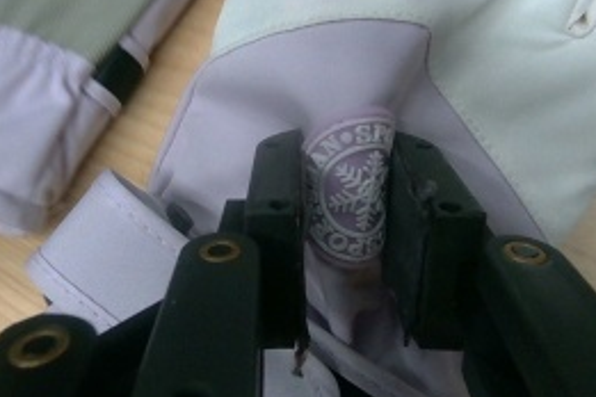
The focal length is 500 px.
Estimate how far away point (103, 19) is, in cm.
17.7
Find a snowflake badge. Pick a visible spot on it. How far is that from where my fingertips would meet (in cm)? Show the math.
Where the fingertips would meet: pixel (332, 181), depth ~ 11.2 cm
Snowflake badge: pixel (345, 156), depth ~ 9.3 cm
Ahead = object depth - fingertip depth = 9.3 - 11.2 = -1.9 cm
Right of the fingertips ~ 0.1 cm
Down from the fingertips ~ -0.6 cm
Distance = sqrt(ahead**2 + right**2 + down**2) = sqrt((-1.9)**2 + 0.1**2 + (-0.6)**2) = 2.0 cm
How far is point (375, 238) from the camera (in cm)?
9.6
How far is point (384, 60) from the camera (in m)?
0.096
